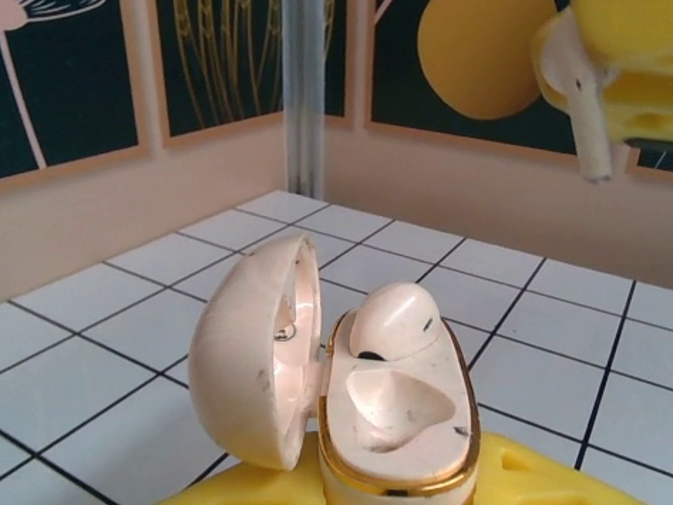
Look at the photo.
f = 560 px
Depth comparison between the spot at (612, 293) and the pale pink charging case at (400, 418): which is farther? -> Probably the spot at (612, 293).
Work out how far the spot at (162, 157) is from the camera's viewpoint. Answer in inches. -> 25.7 in or so.
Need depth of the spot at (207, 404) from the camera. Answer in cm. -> I'd estimate 7.0 cm.
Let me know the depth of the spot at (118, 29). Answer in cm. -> Looks like 57.0 cm.
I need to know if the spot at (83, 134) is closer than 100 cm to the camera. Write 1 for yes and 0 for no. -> 1
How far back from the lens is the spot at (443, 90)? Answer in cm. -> I'd say 71.7 cm.
